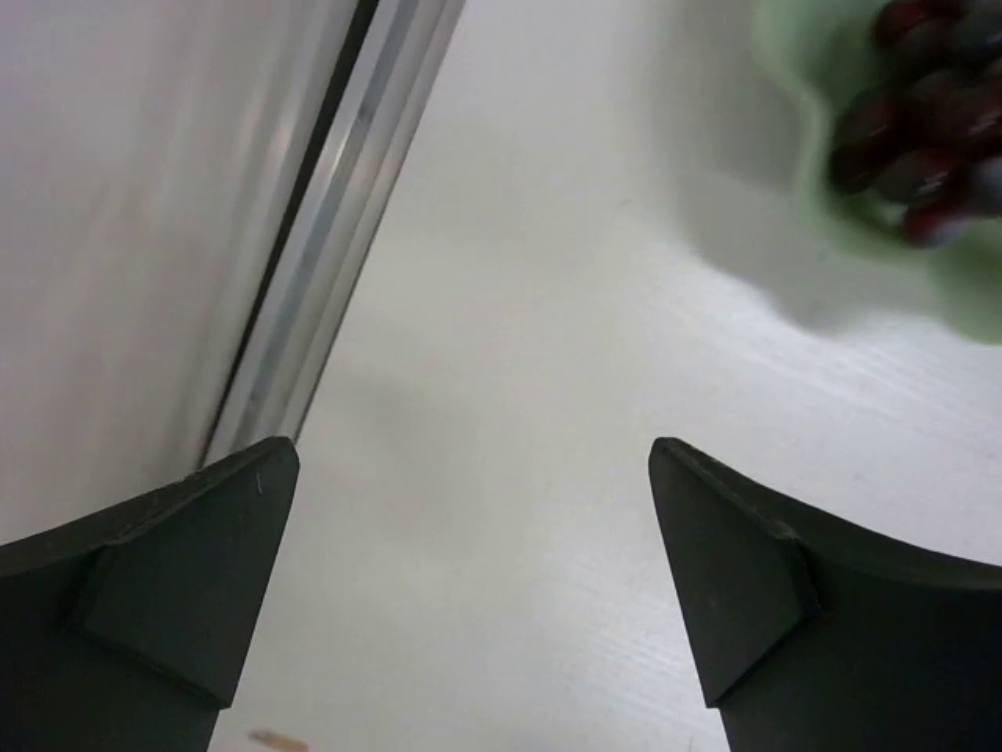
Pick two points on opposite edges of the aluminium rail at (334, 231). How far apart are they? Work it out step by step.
Actual size ≈ 3.7 cm
Edges: (296, 217), (369, 245)
Apparent size = √((369 − 296)² + (245 − 217)²) = 78 px
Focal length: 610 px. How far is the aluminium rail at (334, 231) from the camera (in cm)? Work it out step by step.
Depth = focal length × actual size ÷ apparent size = 610 × 3.7 ÷ 78 = 28.9 cm
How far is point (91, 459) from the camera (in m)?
0.290
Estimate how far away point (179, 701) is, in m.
0.096
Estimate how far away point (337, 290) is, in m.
0.288
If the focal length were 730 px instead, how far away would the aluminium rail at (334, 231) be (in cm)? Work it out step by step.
Depth = focal length × actual size ÷ apparent size = 730 × 3.7 ÷ 78 = 34.6 cm
